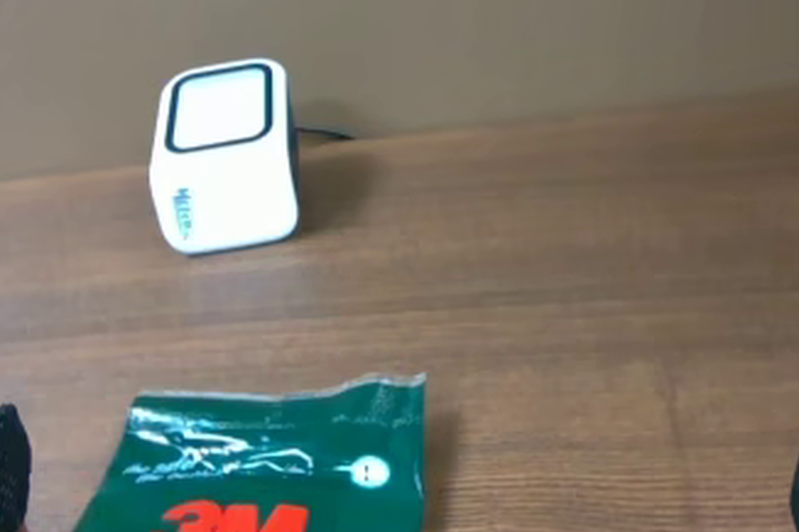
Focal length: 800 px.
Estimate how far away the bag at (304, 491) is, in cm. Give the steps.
Physical size ≈ 13.2 cm
Edges: (99, 491), (422, 491)
Size in pixels = 422 − 99 = 323 px
Distance = focal length × physical size / size in pixels = 800 × 13.2 / 323 = 32.7 cm
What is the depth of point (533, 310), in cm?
40.9
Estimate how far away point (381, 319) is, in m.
0.423
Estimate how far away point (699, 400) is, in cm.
33.7
